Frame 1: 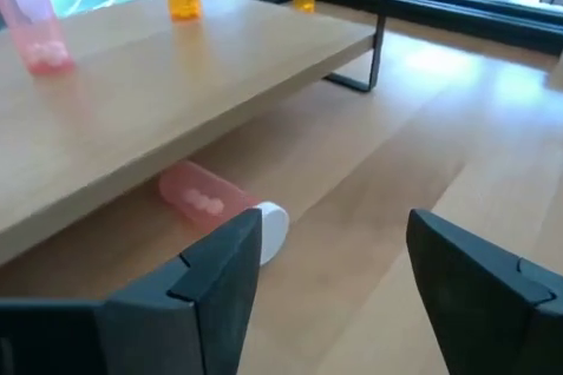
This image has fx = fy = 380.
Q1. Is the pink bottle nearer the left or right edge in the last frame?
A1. left

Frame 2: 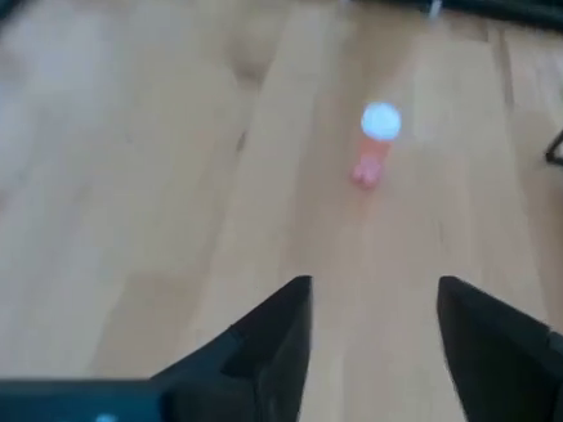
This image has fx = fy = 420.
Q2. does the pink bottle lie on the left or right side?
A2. right

